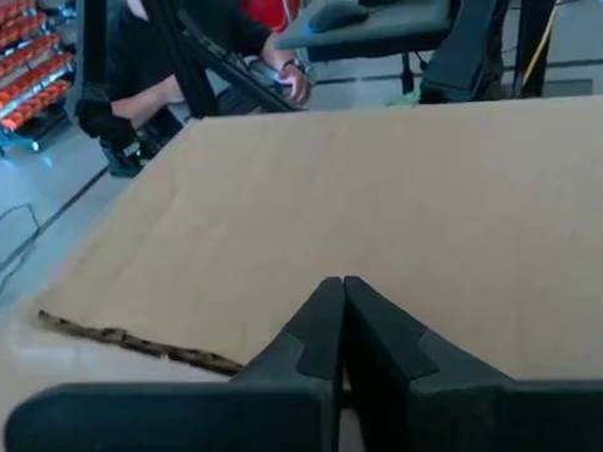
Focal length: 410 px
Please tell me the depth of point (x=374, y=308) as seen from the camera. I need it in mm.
83
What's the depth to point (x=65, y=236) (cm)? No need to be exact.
217
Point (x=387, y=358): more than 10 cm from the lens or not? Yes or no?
No
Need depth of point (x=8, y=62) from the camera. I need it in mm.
3108
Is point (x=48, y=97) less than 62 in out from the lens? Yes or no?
No
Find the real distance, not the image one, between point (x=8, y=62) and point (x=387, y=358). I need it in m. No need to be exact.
3.99
